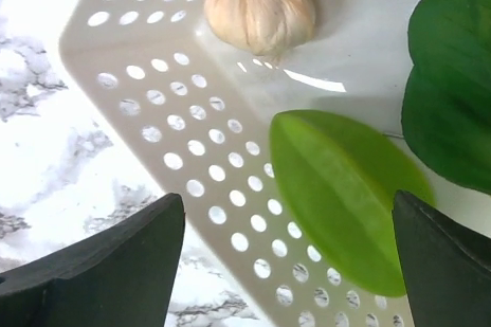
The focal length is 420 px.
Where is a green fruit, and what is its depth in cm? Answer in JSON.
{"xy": [340, 170], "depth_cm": 17.3}
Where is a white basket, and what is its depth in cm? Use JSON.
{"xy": [187, 100], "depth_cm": 20.9}
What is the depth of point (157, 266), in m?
0.118
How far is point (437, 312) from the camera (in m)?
0.098
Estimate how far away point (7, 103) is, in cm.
32.3
